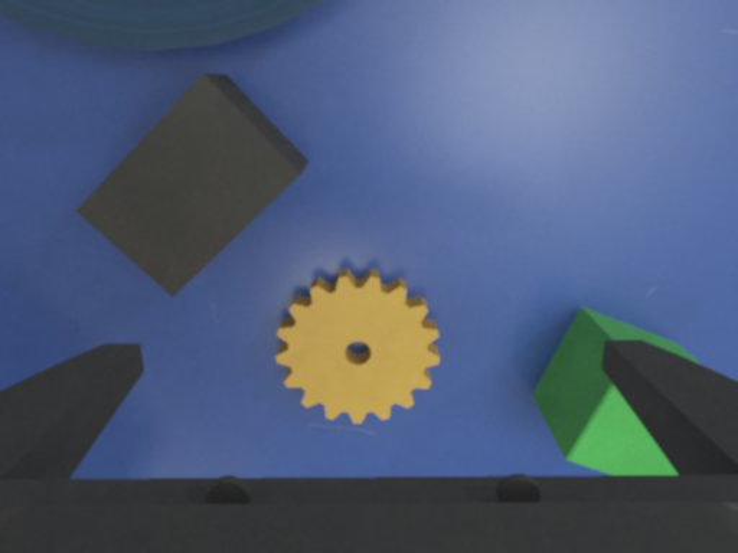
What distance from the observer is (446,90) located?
16.1cm

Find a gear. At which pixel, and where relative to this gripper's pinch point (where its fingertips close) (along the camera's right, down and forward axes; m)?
[346, 323], offset (-0.008, -0.002, 0.056)

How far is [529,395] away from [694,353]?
0.06 metres

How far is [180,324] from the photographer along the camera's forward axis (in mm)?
185

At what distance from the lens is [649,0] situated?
0.503 ft

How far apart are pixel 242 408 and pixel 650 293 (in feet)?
0.47

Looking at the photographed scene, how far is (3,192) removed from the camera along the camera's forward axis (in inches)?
6.68

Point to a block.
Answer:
[193, 182]

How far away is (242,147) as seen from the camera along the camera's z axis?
0.14 meters

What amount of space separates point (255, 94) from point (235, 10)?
28mm

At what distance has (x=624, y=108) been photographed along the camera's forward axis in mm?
163

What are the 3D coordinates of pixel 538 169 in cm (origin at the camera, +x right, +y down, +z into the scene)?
(5.1, -3.3, 16.9)

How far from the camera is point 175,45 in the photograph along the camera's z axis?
0.445 ft

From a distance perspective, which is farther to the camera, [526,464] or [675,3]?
[526,464]

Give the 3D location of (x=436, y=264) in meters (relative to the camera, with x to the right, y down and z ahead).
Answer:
(0.021, -0.004, 0.178)

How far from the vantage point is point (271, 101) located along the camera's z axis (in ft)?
0.53

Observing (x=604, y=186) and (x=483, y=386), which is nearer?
(x=604, y=186)

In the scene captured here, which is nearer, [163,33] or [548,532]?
[548,532]

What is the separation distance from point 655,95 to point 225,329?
0.493 ft
